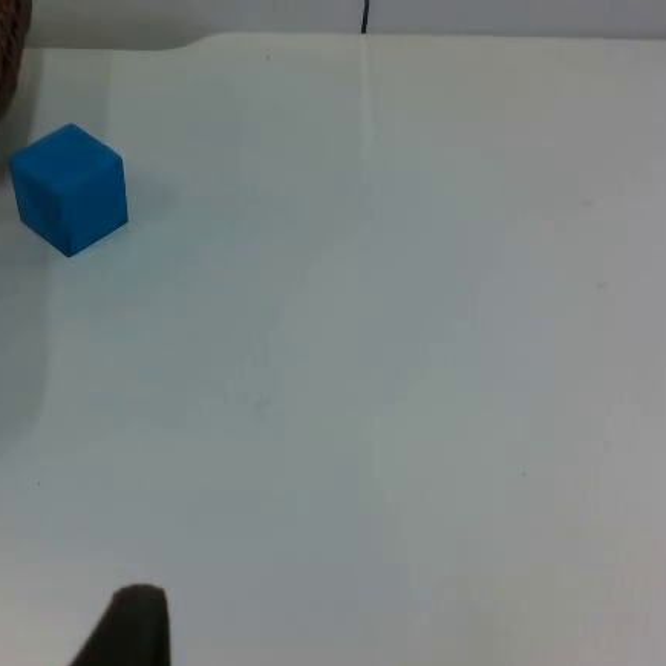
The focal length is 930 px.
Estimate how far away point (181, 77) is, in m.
0.694
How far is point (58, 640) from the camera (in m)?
0.410
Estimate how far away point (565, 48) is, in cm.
71.3
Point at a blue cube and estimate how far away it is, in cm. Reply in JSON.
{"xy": [71, 189], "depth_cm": 53.5}
